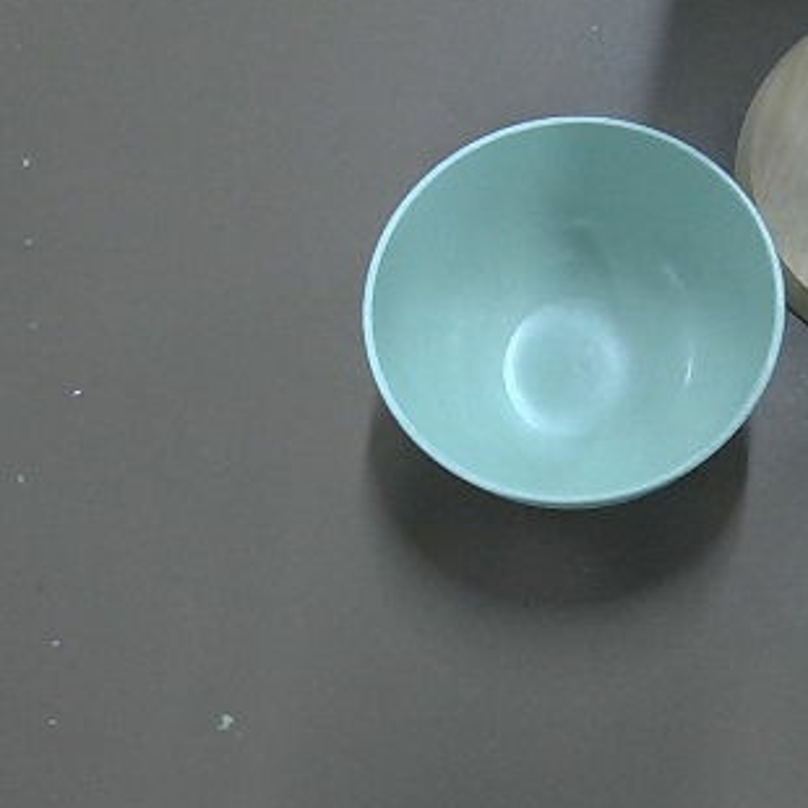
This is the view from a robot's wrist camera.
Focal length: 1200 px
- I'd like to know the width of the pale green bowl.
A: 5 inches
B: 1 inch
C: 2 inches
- A
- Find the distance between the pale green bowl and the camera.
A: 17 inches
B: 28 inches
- A
